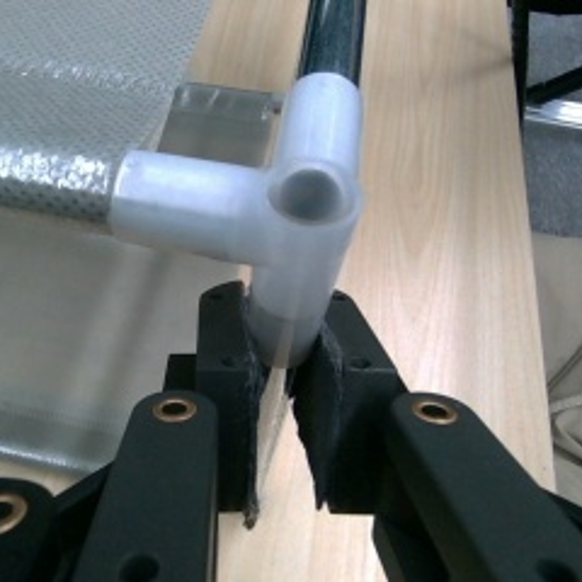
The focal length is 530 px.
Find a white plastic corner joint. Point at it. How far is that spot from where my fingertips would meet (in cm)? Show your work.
Where the fingertips would meet: at (270, 326), depth ≈ 11.4 cm
White plastic corner joint: at (265, 219), depth ≈ 6.7 cm
Ahead = object depth − fingertip depth = 6.7 − 11.4 = -4.7 cm
Right of the fingertips ≈ -0.5 cm
Down from the fingertips ≈ -1.7 cm
Distance = √(ahead² + right² + down²) = √((-4.7)² + (-0.5)² + (-1.7)²) = 5.0 cm
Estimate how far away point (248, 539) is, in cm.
22.1
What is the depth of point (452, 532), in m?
0.053
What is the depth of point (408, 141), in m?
0.351
